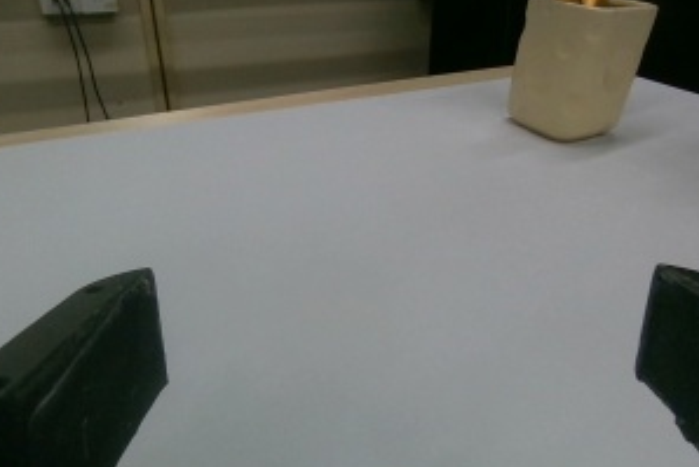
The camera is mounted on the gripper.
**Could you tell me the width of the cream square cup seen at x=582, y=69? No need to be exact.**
Approximately 10cm.

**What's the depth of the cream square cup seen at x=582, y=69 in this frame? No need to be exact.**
Approximately 40cm.

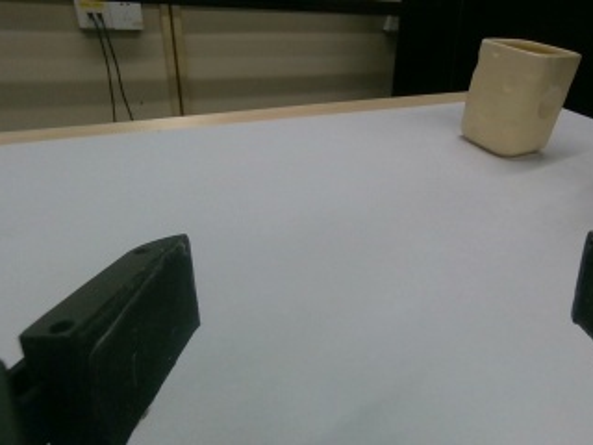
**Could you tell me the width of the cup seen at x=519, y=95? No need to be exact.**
Approximately 10cm.

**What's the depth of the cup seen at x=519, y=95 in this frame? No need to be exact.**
Approximately 40cm.

